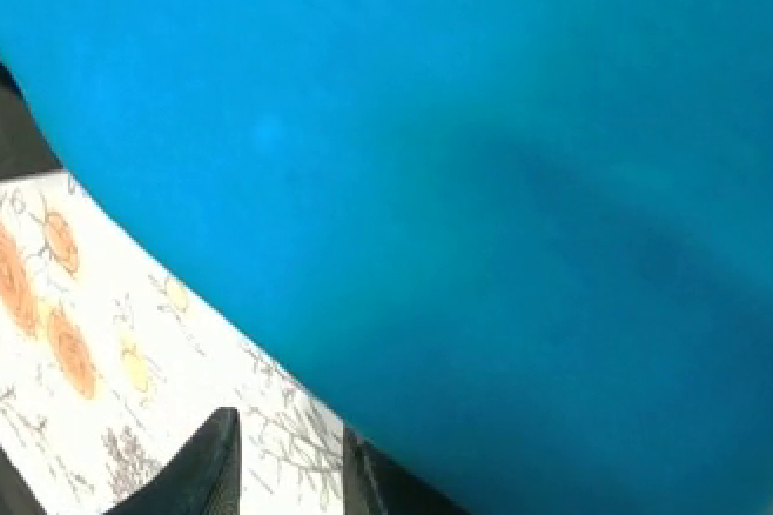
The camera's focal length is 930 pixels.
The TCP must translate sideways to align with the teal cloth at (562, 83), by 0.025 m right.
